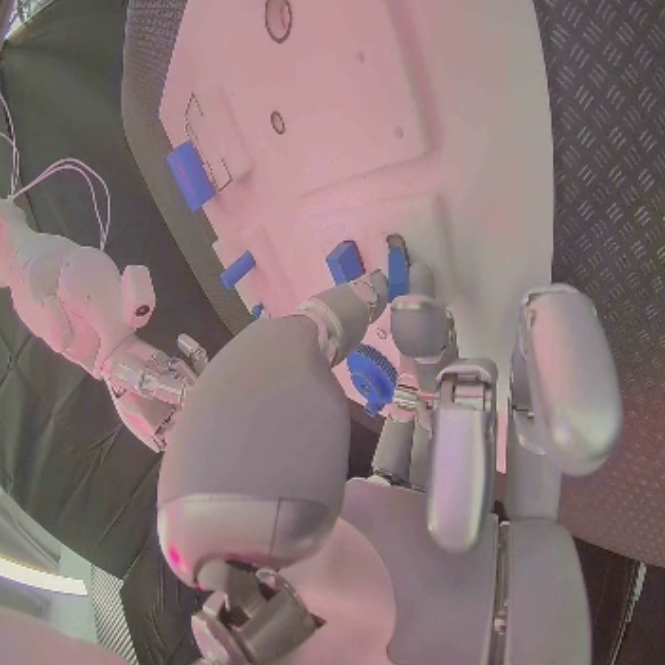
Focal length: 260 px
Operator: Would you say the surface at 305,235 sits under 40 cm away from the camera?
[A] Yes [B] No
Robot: [A] Yes
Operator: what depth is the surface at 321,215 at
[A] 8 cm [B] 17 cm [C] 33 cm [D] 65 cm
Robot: [B] 17 cm
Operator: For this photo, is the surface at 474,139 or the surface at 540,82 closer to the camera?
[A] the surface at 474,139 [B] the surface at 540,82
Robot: [B] the surface at 540,82
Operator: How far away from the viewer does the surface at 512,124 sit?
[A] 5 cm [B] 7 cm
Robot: [B] 7 cm
